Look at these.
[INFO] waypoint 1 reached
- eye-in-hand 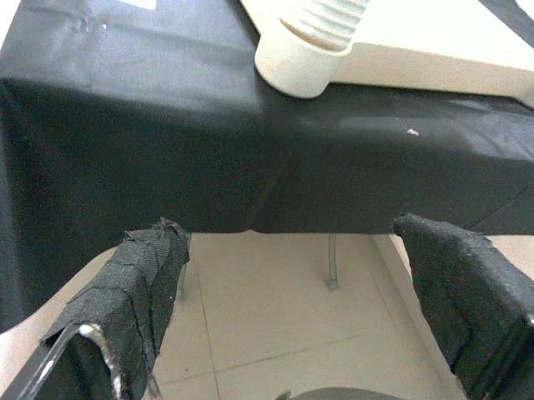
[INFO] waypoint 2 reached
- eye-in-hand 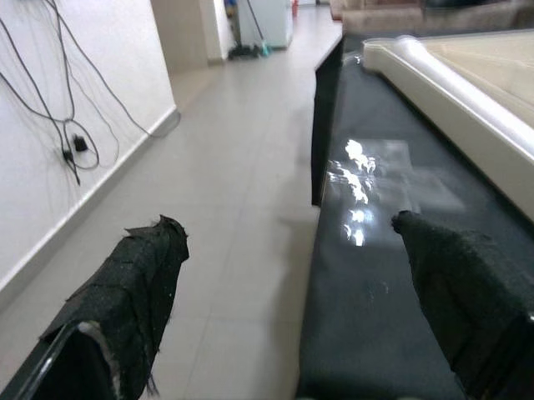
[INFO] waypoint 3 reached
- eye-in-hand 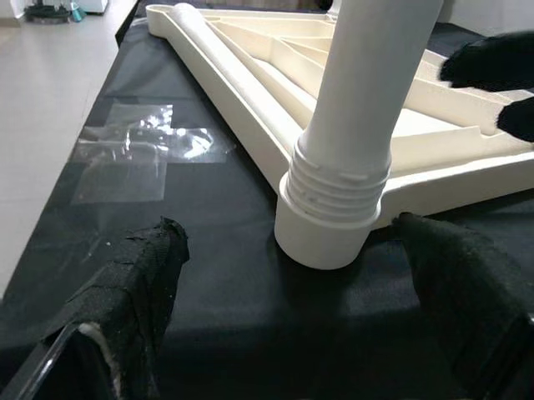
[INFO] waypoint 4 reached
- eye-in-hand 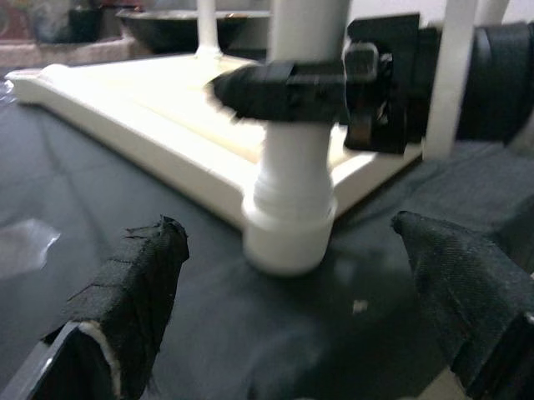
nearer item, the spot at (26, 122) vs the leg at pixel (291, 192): The leg at pixel (291, 192).
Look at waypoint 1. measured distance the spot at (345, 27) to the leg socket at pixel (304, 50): 3 cm.
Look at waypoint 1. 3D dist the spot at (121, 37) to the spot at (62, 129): 7 cm.
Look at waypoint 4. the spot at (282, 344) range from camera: 17 cm.
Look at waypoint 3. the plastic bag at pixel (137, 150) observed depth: 27 cm.
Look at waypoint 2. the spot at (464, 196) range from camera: 28 cm.
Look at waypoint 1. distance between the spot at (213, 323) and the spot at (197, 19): 71 cm.
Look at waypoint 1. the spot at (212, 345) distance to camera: 78 cm.
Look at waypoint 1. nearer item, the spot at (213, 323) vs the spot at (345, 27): The spot at (345, 27).
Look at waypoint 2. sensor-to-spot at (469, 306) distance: 7 cm.
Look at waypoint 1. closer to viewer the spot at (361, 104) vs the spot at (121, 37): The spot at (121, 37).
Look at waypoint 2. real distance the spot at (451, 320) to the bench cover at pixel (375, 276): 14 cm.
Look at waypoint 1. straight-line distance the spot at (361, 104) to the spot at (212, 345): 70 cm.
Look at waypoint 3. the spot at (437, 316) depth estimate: 8 cm.
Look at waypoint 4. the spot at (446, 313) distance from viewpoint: 8 cm.
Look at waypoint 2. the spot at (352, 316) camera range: 19 cm.
